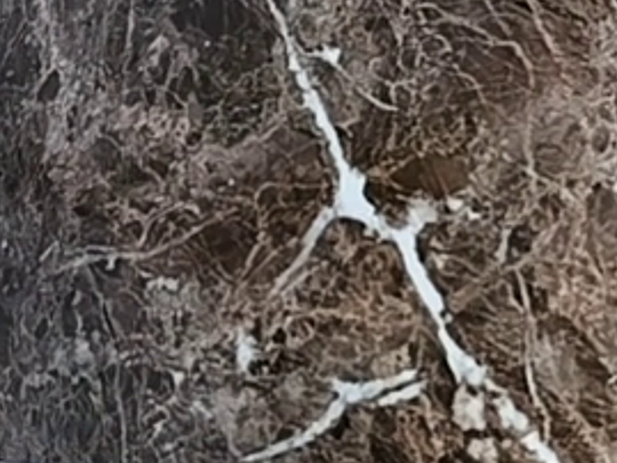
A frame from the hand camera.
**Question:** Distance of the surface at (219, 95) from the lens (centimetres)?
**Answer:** ~31.3 cm

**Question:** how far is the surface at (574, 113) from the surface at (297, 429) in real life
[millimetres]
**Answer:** ~140 mm

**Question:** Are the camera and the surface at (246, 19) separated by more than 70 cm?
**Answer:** no

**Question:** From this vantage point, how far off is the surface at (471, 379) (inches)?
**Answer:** ~9.4 in

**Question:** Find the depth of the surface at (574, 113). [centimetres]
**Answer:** ~24.2 cm

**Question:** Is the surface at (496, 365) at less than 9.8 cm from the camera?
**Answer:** no

